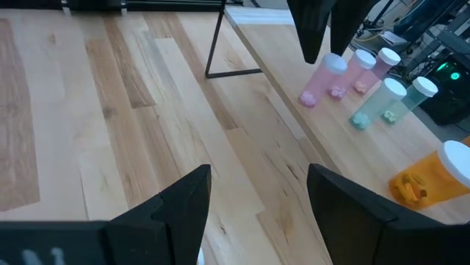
Q1. right of the claw: the small orange medicine bottle seen at (433, 181)? Return a boolean.
A1. true

Q2. Camera frame question: should the TCP go up or down to point at the pink medicine bottle seen at (361, 62)?
A2. up

Q3. Figure out whether the pink medicine bottle seen at (361, 62) lies left or right of the hand.
A3. right

Q4. In the gripper's frame of reference, is the small orange medicine bottle seen at (433, 181) up or down from the jaws' axis, and how much? Report lengths in mm. A rough figure will do.
A4. 57 mm down

